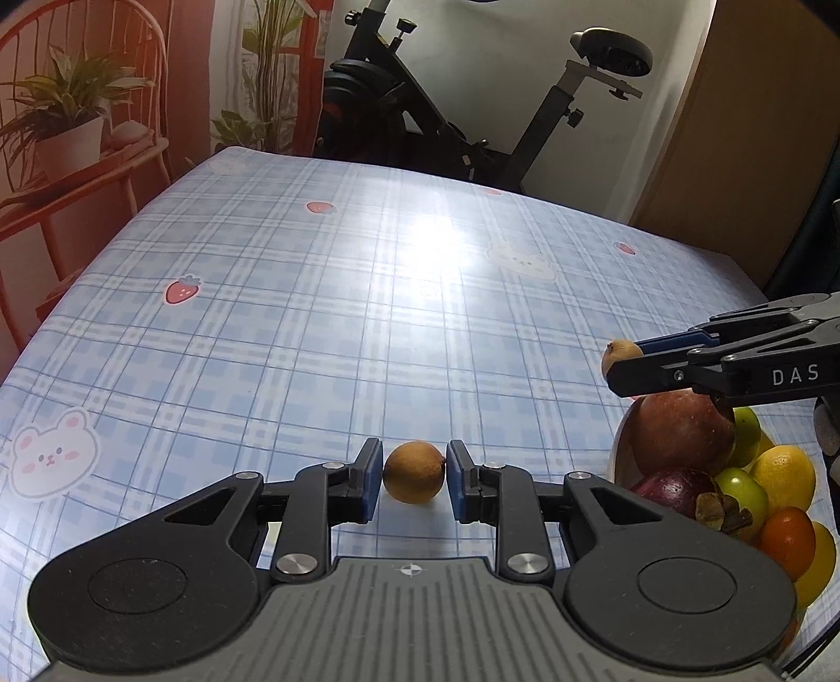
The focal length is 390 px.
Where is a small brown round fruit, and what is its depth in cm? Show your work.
Pixel: (414, 471)
Edge pixels: (414, 440), (414, 504)
Size in pixels = 504 − 440 = 64 px
Physical size ≈ 2.3 cm
Depth = focal length × physical size ÷ size in pixels = 390 × 2.3 ÷ 64 = 14.0 cm
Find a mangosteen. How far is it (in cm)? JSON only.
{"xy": [678, 485], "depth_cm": 13.0}
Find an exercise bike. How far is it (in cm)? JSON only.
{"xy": [423, 103], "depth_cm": 88.6}
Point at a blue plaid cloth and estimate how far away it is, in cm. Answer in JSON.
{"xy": [340, 314], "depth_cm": 24.0}
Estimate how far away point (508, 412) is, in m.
0.209
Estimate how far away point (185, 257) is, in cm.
24.8
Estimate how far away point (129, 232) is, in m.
0.264
